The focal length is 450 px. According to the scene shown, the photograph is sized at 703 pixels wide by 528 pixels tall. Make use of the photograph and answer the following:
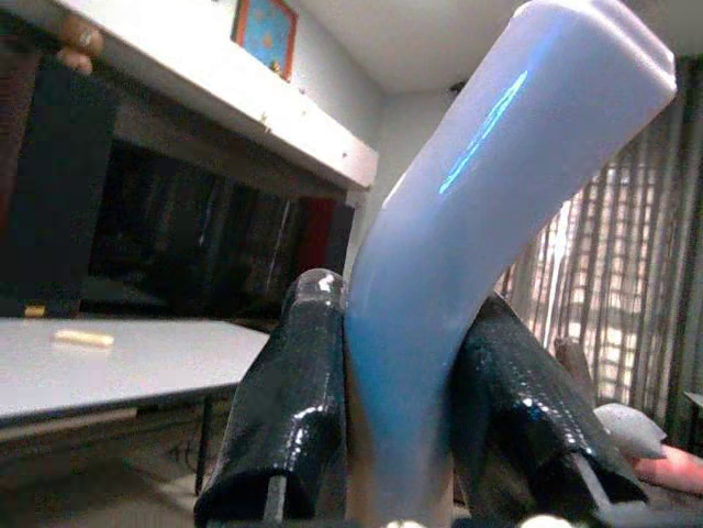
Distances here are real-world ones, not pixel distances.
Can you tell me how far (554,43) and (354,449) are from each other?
0.068 metres

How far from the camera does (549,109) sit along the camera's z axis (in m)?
0.061

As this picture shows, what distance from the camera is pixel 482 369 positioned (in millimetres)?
62

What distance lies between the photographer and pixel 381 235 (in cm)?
6.9

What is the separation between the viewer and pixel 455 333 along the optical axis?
0.067 meters

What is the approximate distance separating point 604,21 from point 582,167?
0.019m

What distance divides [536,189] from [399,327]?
28 mm

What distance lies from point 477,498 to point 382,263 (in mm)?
36

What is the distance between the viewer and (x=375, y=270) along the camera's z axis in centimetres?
6.8

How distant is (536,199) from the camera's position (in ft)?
0.211

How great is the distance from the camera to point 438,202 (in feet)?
0.211

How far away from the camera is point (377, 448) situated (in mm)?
72

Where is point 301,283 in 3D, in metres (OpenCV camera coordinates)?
(-0.010, 0.005, 0.092)

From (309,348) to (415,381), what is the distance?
0.059 ft

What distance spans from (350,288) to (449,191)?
22mm

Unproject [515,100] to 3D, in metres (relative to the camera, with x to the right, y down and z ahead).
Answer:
(0.023, -0.022, 0.062)

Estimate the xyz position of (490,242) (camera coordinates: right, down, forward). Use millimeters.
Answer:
(20, -2, 64)

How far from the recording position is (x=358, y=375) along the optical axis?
0.070 meters
